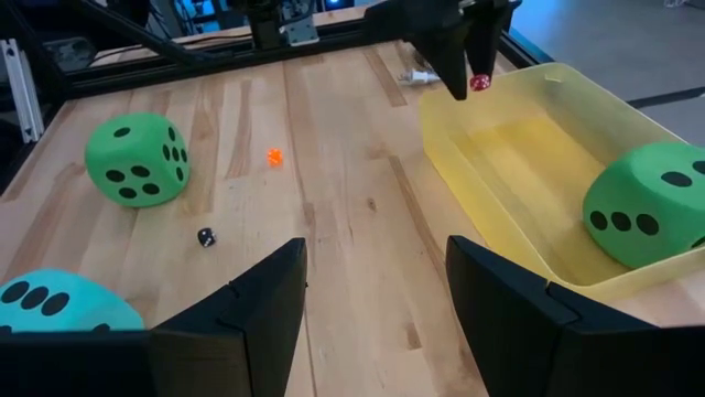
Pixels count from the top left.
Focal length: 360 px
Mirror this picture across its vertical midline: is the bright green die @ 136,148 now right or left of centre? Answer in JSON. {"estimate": "right"}
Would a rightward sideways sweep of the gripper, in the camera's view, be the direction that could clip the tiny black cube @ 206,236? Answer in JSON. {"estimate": "no"}
